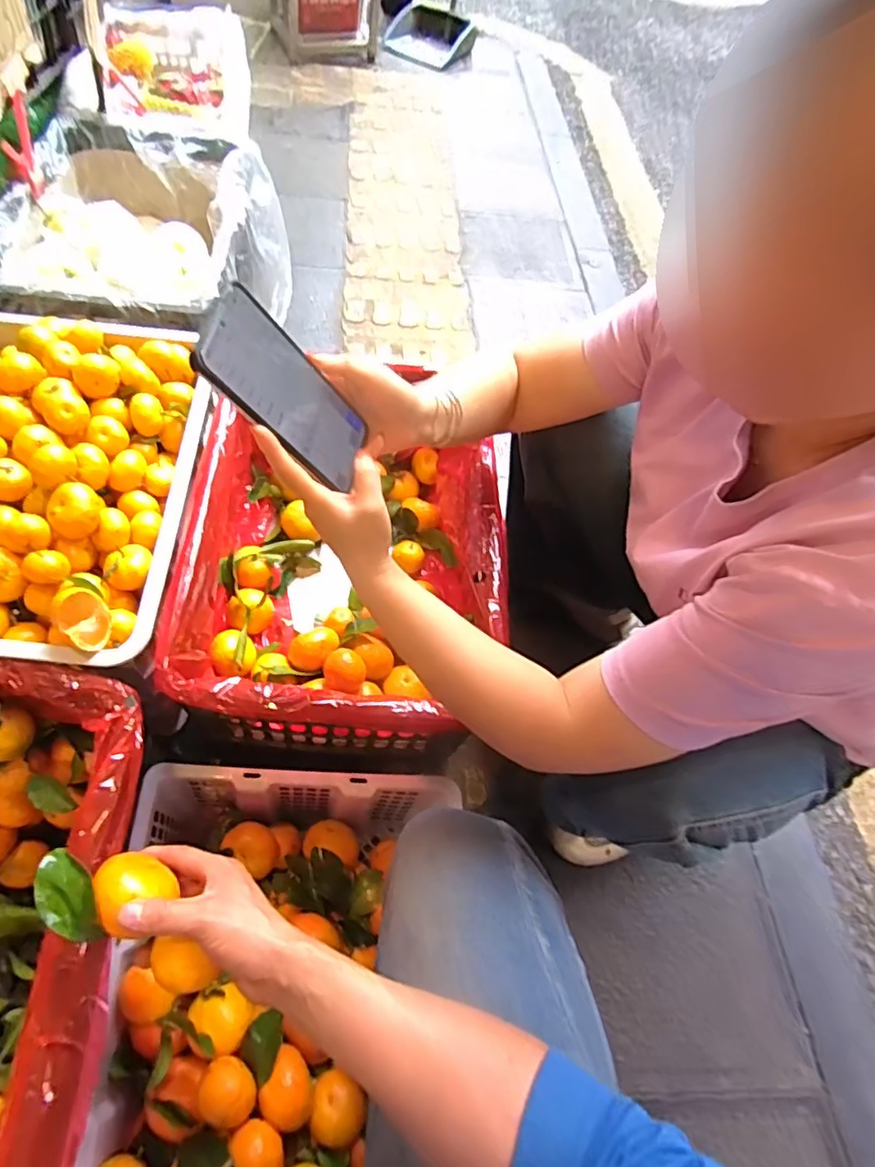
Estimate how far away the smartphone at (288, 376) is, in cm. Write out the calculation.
Edges: (206, 314), (354, 463)
Physical span across the line of sight: about 15.4 cm
Apparent span = sqrt((354 - 206)^2 + (463 - 314)^2) = 210 px
Focal length: about 590 px
Distance from the camera = focal length * physical span / apparent span = 590 * 15.4 / 210 = 43.3 cm
